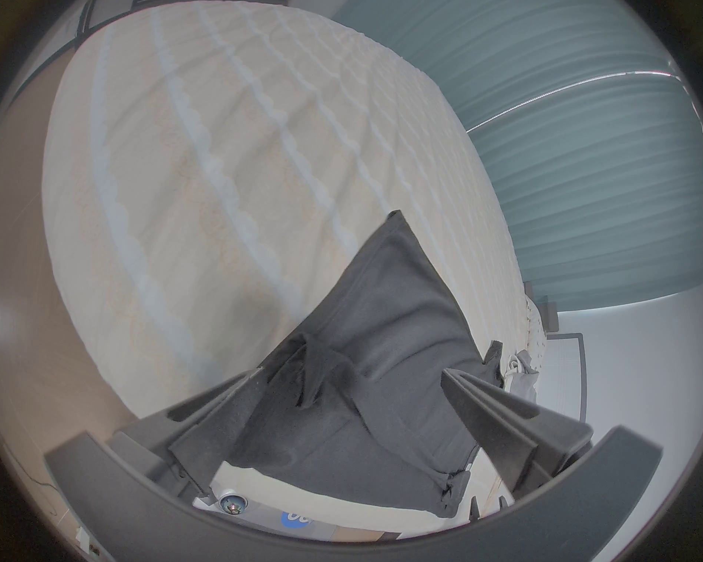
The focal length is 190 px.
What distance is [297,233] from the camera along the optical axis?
5.88 inches

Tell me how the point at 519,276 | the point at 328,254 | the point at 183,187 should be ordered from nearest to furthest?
the point at 183,187 < the point at 328,254 < the point at 519,276

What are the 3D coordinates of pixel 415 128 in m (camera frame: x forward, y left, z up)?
(0.336, -0.139, 0.330)

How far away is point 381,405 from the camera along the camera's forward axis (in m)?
0.166

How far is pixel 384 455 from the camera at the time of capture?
16.2 cm

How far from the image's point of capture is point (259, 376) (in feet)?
0.283

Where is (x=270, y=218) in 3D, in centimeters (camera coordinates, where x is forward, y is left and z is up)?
(13.7, 6.2, 4.8)

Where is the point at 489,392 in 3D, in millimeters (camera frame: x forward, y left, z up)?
(61, -56, -45)

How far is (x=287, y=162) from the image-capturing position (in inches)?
5.85

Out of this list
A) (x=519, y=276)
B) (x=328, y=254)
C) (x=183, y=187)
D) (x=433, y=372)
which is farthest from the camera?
(x=519, y=276)

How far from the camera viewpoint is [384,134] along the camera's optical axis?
25.0 cm

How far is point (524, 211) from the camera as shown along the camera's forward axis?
1075 millimetres

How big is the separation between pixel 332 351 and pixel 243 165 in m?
0.164

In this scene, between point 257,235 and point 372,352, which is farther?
point 372,352

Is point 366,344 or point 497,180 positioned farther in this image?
point 497,180

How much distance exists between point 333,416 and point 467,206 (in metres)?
0.535

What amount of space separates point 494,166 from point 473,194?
0.968m

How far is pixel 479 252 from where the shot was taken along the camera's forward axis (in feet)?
1.446

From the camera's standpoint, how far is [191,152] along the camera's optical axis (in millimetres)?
98

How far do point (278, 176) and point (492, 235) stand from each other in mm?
725

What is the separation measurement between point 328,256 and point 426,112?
1.933 ft

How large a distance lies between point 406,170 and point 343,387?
0.991 feet

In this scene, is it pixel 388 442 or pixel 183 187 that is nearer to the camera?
pixel 183 187
